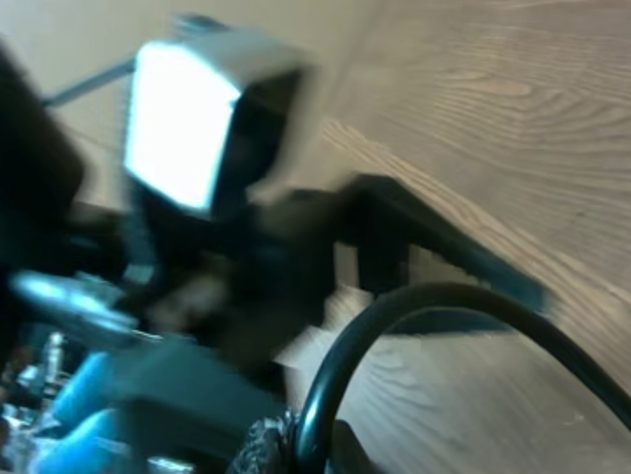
Is distance camera to pixel (28, 295) smaller than 40 cm? (yes/no)
Answer:
yes
Is distance camera to pixel (402, 276) smaller than 9.2 cm? (yes/no)
Answer:
no
Is distance camera to pixel (547, 246) smaller than 100 cm? (yes/no)
Answer:
yes
Is distance camera to pixel (302, 285) smaller than 8 cm? (yes/no)
Answer:
no
Is distance camera to pixel (255, 153) smaller than 30 cm? (yes/no)
Answer:
yes
Is distance camera to pixel (253, 99) smaller than 20 cm? (yes/no)
Answer:
yes
what depth is pixel (568, 423) at
Reply in plain English.
Answer:
It's 37.1 cm away.
Give me the direct distance from pixel (255, 153) to pixel (302, 285). Reply in plain English.
Answer:
Just about 5.6 cm.
